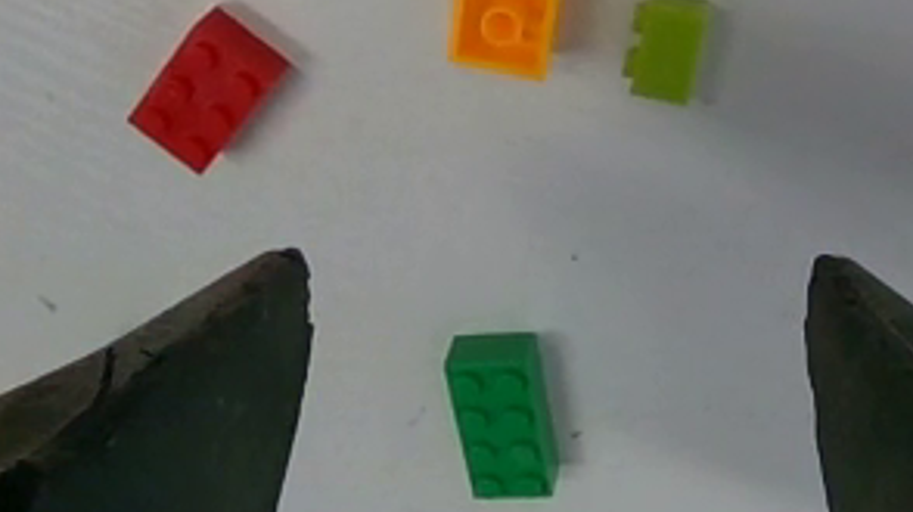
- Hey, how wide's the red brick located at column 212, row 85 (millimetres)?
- Roughly 17 millimetres.
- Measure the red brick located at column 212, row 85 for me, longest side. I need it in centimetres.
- Roughly 2.6 centimetres.
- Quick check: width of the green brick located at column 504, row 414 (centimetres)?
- Roughly 1.8 centimetres.
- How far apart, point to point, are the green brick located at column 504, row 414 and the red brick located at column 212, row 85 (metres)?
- Roughly 0.079 metres.
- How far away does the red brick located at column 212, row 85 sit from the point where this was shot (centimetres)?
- Roughly 20.4 centimetres.
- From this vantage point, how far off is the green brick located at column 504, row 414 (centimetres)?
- Roughly 22.4 centimetres.
